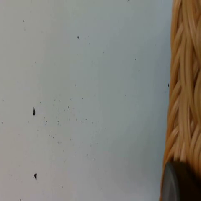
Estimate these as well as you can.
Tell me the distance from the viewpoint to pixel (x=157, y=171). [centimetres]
30.0cm.
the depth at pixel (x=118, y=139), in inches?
10.3in.
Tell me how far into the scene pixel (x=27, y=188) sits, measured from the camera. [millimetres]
219mm.
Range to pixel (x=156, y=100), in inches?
11.6in.
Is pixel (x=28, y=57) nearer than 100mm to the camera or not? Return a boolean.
False
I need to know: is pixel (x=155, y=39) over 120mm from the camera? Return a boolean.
True
